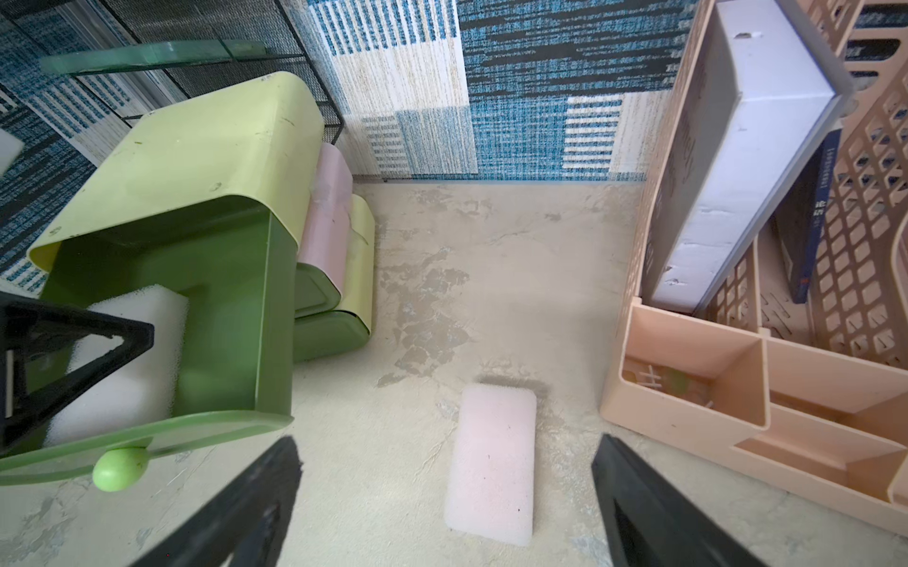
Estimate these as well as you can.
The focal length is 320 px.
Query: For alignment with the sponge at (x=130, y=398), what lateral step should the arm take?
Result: 0.224 metres left, roughly.
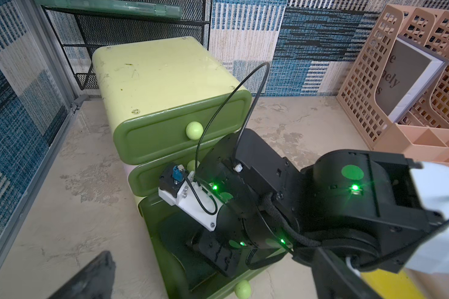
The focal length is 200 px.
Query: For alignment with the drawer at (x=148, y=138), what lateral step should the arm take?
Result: 0.091 metres left, roughly.
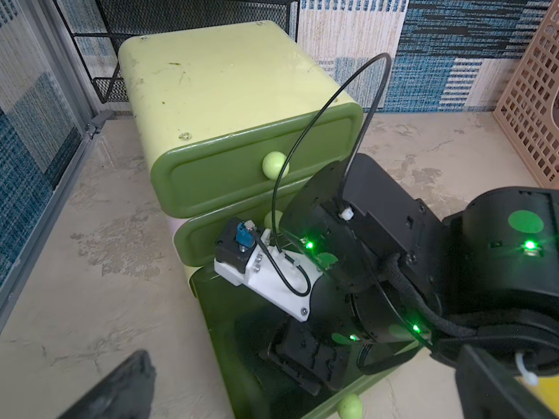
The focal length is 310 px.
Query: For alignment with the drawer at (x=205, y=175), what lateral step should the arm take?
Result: 0.091 metres left, roughly.
